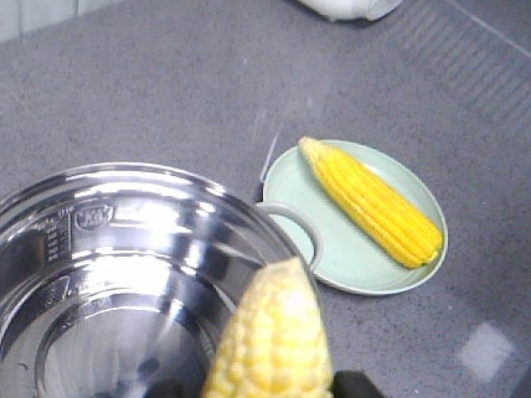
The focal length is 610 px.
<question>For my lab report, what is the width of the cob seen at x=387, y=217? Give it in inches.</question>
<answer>1.9 inches</answer>
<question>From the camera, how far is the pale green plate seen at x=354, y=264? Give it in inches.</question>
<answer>24.0 inches</answer>
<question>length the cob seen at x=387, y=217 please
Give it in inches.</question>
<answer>7.3 inches</answer>
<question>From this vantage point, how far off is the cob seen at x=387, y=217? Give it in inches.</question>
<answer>23.8 inches</answer>
